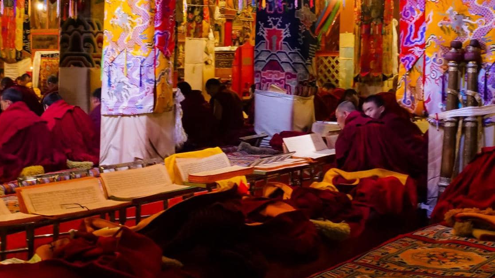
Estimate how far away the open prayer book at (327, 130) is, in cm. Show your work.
Edge pixels: (311, 129), (339, 129)
Actual size: about 33.4 cm
Size in pixels = 339 - 311 = 28 px
Focal length: about 750 px
Depth = focal length * actual size / size in pixels = 750 * 33.4 / 28 = 894.6 cm
